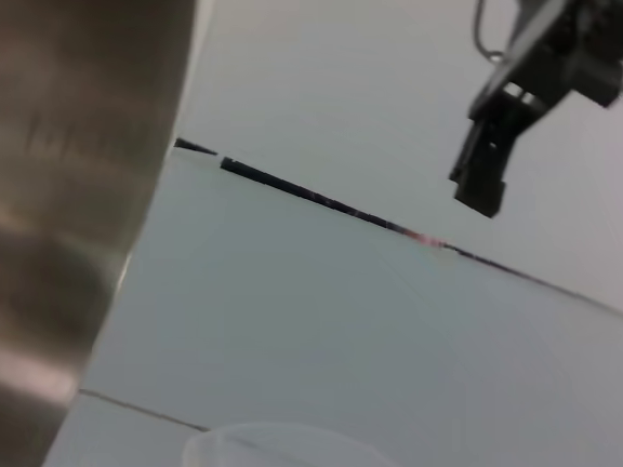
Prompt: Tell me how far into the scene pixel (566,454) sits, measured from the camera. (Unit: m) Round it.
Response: 0.67

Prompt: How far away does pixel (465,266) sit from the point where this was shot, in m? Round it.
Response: 0.90

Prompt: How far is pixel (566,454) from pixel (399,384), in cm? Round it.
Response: 18

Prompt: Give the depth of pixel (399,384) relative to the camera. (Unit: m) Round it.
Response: 0.67

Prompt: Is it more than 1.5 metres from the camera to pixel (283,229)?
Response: no

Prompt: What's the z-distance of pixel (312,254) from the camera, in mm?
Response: 800

